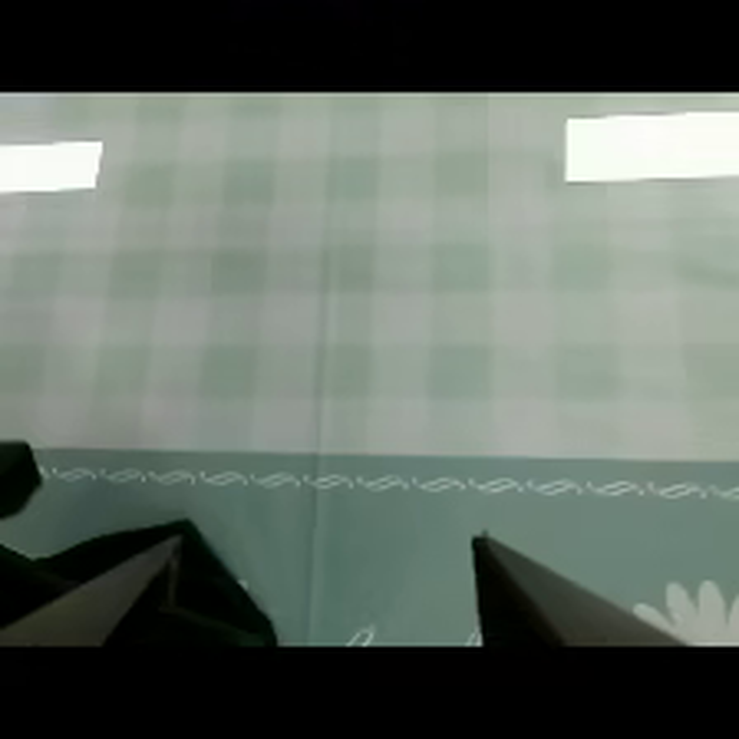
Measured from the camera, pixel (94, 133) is 61.3 cm away.
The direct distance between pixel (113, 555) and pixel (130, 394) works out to 11.4 cm.
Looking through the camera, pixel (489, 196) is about 53.9 cm away.
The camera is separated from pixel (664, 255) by 50.5 cm.
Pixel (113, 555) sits 50.1 cm from the camera.
